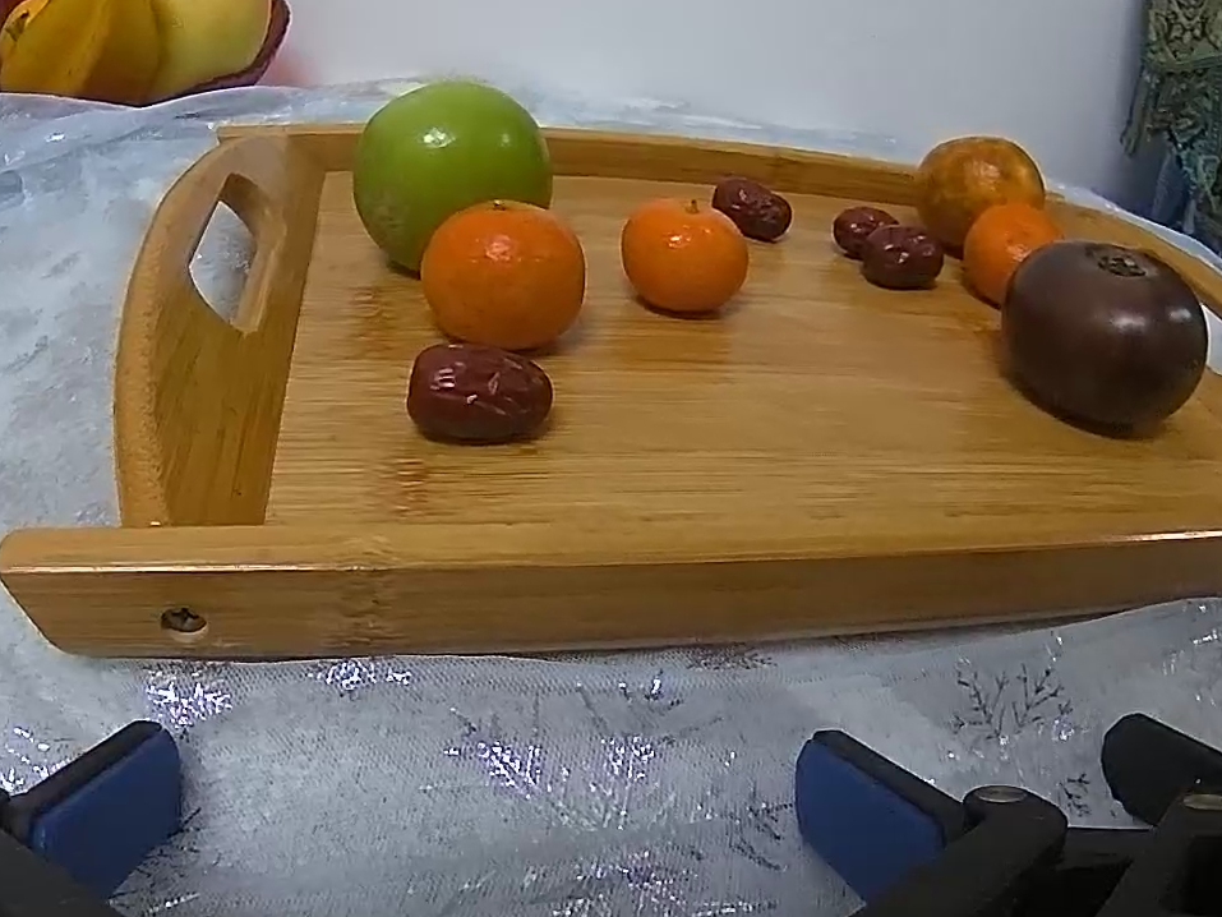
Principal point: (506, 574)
**Report the vector from the camera to the green apple as three numbers in millimetres, with axes x right, y down, z forward.**
[-13, -97, 245]

**Give the wrinkled red date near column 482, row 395's coordinates in the camera frame, in millimetres, with axes x right, y down, z forward.**
[-2, -23, 197]

